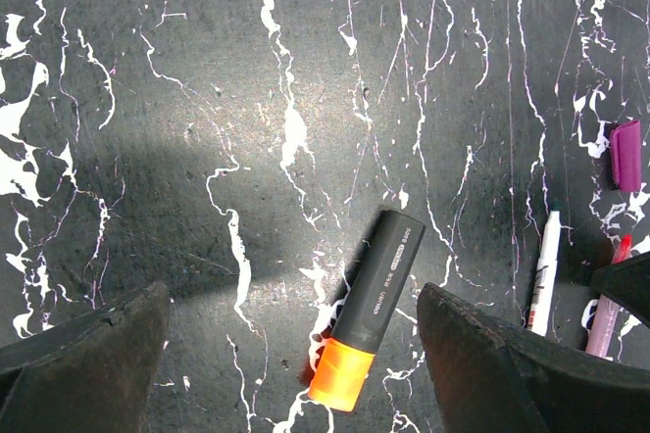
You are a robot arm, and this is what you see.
Input: If the pink pen @ (604,317) tows the black pen @ (381,284) behind it, which way is the pair heading in the image, right or left?
Output: right
Input: After exchanging the two side halves of this picture, would the left half contain the pink pen @ (604,317)?
Output: yes
Input: If someone wants the gripper to touch the black pen @ (381,284), which way, right or left, should they move it in the camera's view?
Output: right
